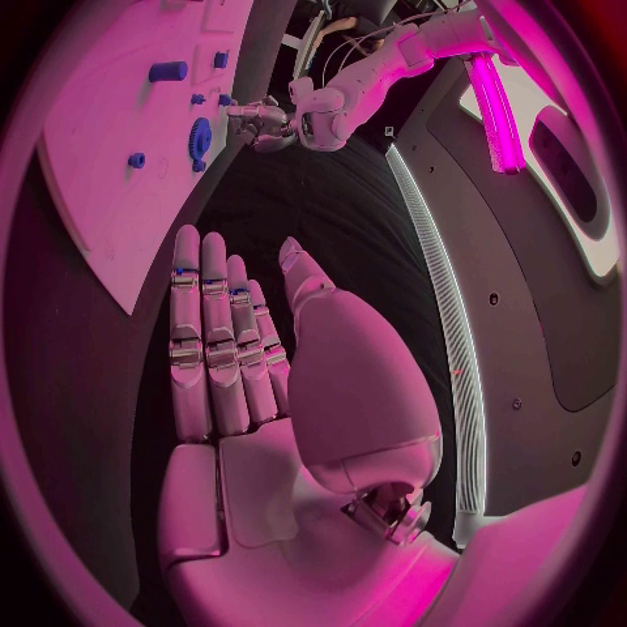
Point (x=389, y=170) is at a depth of 217.0 cm.
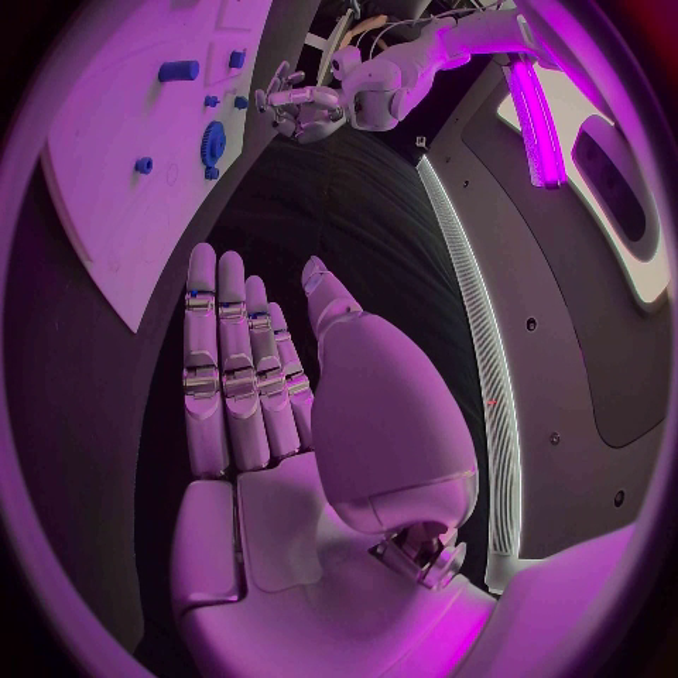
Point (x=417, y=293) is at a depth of 113.9 cm.
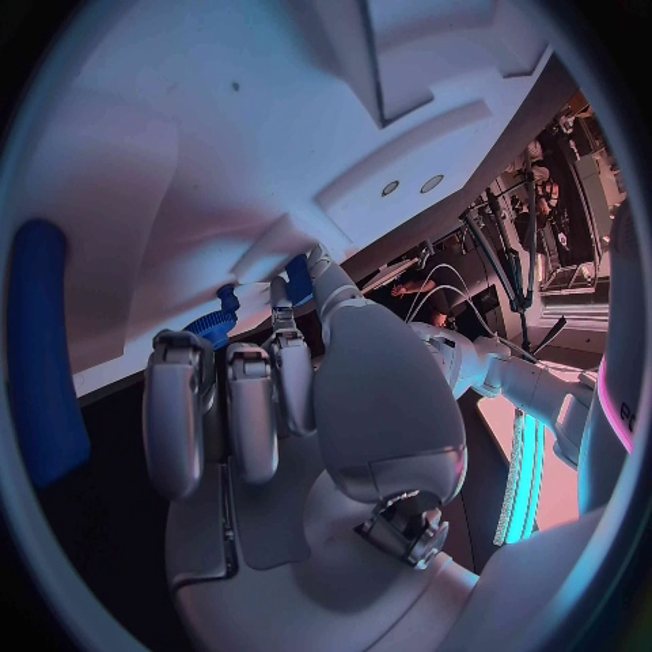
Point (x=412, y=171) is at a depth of 9.1 cm.
